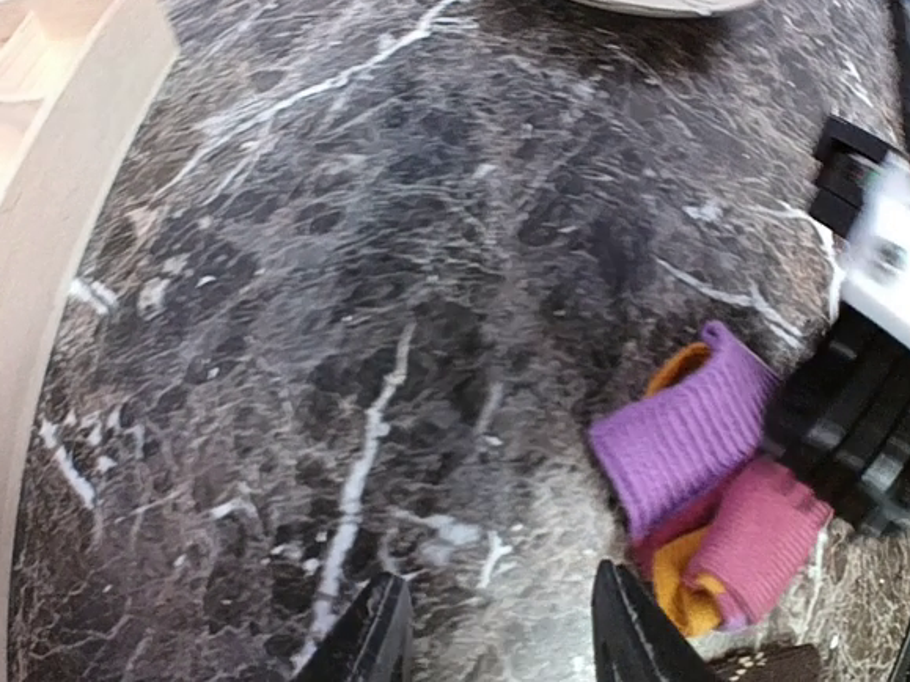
the fabric at x=668, y=447 left/right of gripper: Right
Image up/down needed from the gripper's centerline for the wooden divided tray at x=88, y=46: Up
forward distance from fingertips along the gripper's pointing direction to the fabric at x=668, y=447: 6.2 cm
the wooden divided tray at x=88, y=46 lateral side vs the fingertips: Left
